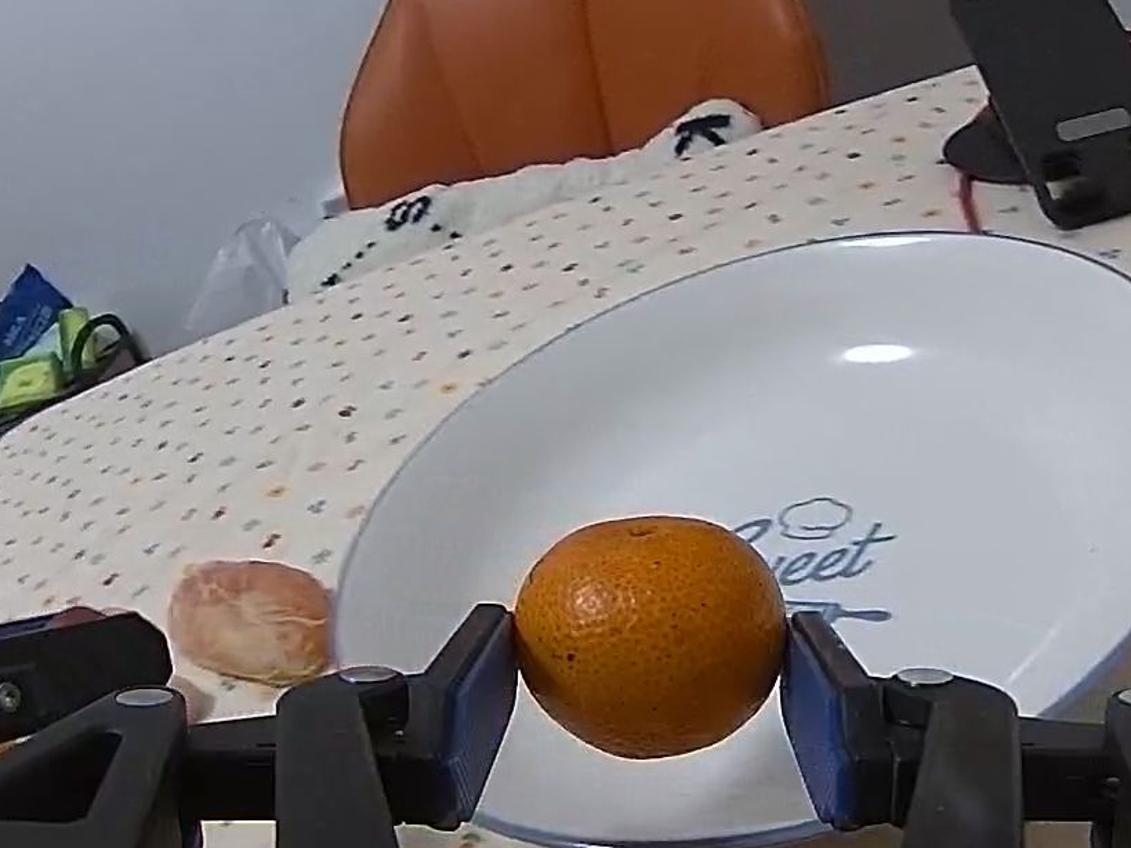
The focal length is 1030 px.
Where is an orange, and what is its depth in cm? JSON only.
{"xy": [651, 627], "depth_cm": 12.6}
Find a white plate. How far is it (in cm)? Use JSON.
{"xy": [965, 446], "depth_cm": 24.9}
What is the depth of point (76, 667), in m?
0.137
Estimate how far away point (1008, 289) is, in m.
0.261
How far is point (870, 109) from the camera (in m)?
0.516
